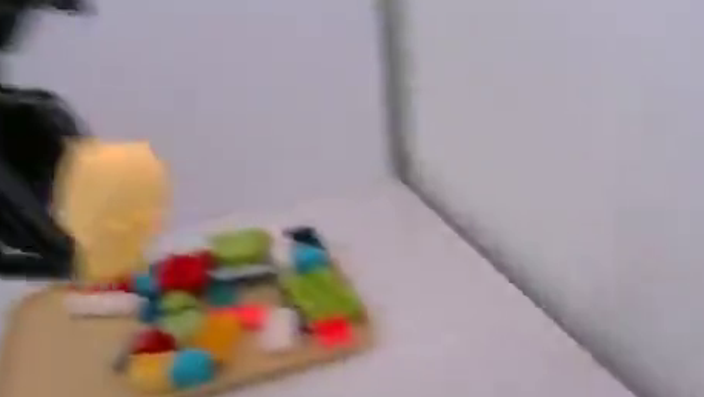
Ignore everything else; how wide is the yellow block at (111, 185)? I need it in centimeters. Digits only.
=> 3.8
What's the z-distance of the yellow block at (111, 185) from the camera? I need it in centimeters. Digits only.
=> 21.3
